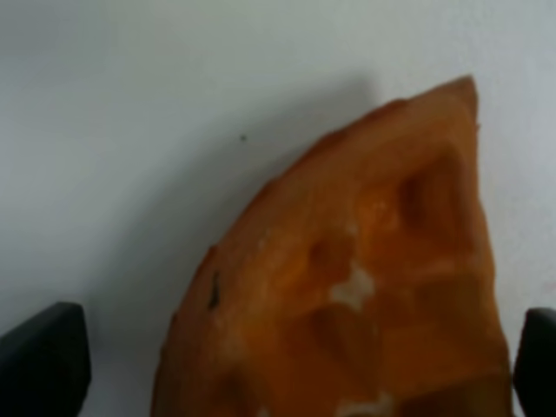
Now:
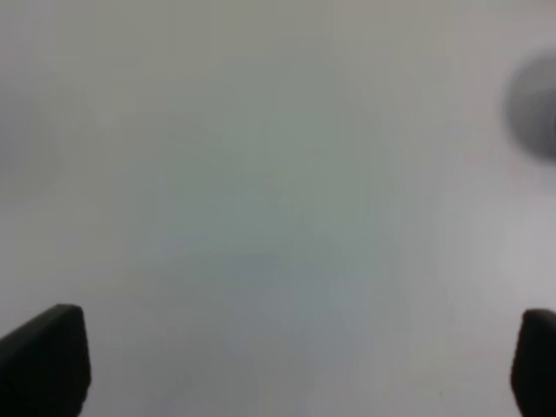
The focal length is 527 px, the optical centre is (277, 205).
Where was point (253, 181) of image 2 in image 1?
out of view
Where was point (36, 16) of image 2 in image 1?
out of view
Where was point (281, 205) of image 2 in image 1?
out of view
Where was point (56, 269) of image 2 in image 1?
out of view
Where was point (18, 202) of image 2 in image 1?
out of view
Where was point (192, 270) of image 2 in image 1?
out of view
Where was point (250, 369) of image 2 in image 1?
out of view
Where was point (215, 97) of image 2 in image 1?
out of view
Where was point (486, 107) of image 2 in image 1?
out of view
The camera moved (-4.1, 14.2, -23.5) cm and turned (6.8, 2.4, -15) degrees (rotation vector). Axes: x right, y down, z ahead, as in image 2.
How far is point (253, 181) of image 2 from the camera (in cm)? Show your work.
Match in image 1: out of view, so can't triangulate
Estimated depth ≈ 36.0 cm
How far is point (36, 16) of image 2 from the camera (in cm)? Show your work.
Match in image 1: out of view, so can't triangulate
Estimated depth ≈ 34.3 cm
